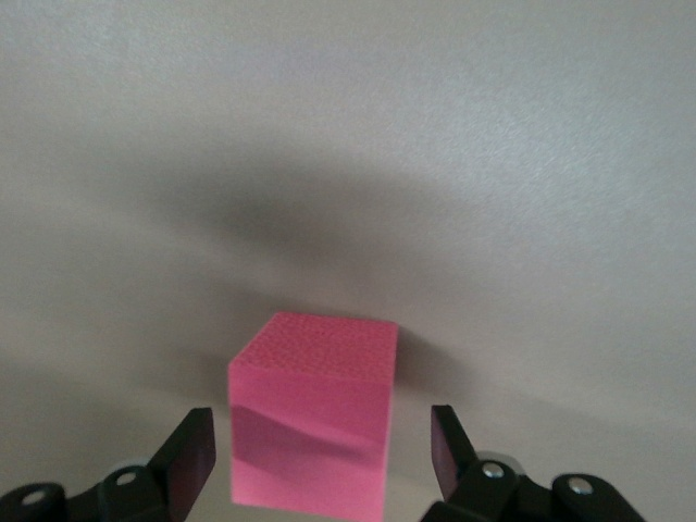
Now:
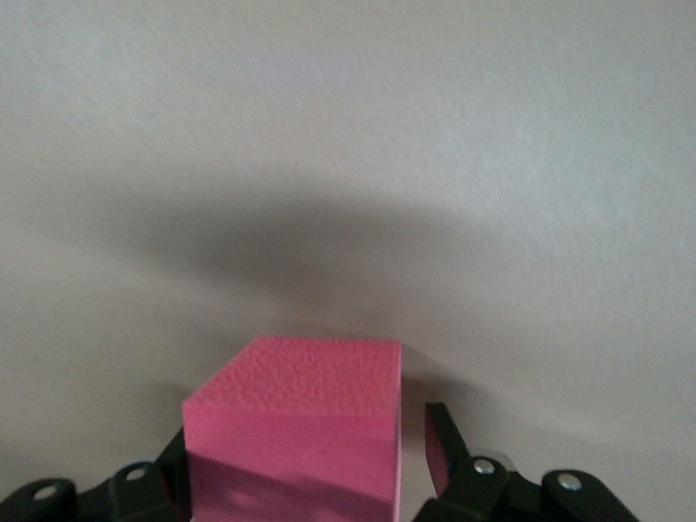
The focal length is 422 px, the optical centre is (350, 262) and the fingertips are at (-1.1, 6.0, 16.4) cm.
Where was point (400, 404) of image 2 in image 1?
[396, 373]
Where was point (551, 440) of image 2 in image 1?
[543, 415]
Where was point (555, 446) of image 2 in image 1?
[546, 420]
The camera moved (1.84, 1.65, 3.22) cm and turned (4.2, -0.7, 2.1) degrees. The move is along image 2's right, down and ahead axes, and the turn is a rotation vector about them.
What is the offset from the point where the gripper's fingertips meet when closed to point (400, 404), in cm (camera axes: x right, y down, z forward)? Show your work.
In image 1: (396, 373)
Lens distortion: small
With the camera's turn undone = (396, 373) rotated by (-4.2, 0.7, -2.1) degrees = (407, 405)
Parallax in x = 407 - 400 = 7 px, too small to triangulate
Depth by eye ≈ 14.8 cm
Right of the camera = (x - centre x) · depth / focal length = (400 - 350) · 14.8 / 422 = 1.8 cm
Down from the camera = (y - centre y) · depth / focal length = (404 - 262) · 14.8 / 422 = 5.0 cm
Offset = (right, down, depth) - fingertips = (1.8, 5.0, 14.8) - (-1.1, 6.0, 16.4) = (2.9, -1.0, -1.6) cm
Between the fingers? maybe
